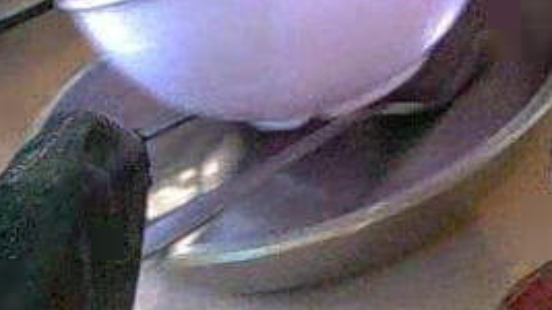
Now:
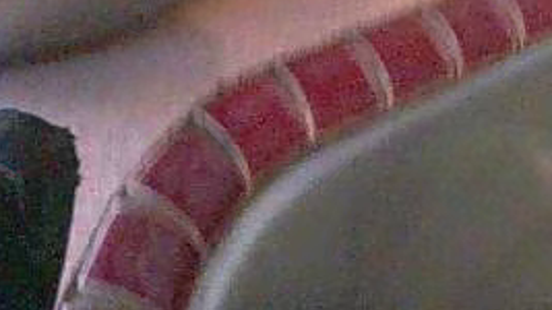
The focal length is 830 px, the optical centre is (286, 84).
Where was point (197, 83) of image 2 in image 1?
[496, 280]
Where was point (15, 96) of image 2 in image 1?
[351, 302]
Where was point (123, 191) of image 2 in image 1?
out of view
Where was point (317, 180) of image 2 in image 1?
out of view
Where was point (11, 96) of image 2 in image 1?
[347, 303]
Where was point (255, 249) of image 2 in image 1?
out of view
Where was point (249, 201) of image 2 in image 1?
out of view
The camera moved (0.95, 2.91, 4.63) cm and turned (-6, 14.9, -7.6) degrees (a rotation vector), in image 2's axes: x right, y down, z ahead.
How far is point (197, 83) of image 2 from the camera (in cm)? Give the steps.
In image 1: (496, 280)
Lens distortion: small
Without the rotation = (496, 280) rotated by (6, -14.9, 7.6) degrees = (254, 197)
Shift in y = 197 - 83 = 114 px
Pixels from centre = 197 - 84 = 113 px
Depth = (focal length × move down - pixels from centre × move ahead) / shift = (830 × 2.91 - 113 × 4.63) / 114 = (2415.3 - 523.19) / 114 = 1892.11 / 114 = 16.6 cm
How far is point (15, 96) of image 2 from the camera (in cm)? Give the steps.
In image 1: (351, 302)
Lens distortion: small
Without the rotation = (351, 302) rotated by (6, -14.9, 7.6) degrees = (111, 206)
Shift in y = 206 - 96 = 110 px
Pixels from centre = 206 - 84 = 122 px
Depth = (focal length × move down - pixels from centre × move ahead) / shift = (830 × 2.91 - 122 × 4.63) / 110 = (2415.3 - 564.86) / 110 = 1850.44 / 110 = 16.8 cm
